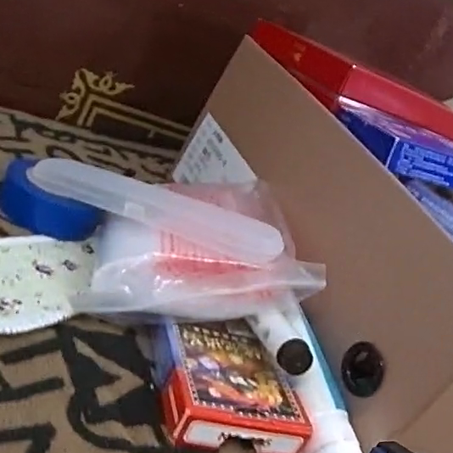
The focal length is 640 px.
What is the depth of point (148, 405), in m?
0.268
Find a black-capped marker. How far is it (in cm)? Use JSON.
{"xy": [283, 340], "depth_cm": 28.0}
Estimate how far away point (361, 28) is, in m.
0.500
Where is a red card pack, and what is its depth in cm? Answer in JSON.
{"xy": [232, 387], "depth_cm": 26.9}
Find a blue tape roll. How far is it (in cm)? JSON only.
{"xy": [41, 200], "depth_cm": 31.5}
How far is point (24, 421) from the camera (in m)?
0.231
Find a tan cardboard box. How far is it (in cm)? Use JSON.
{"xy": [423, 285], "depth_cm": 26.7}
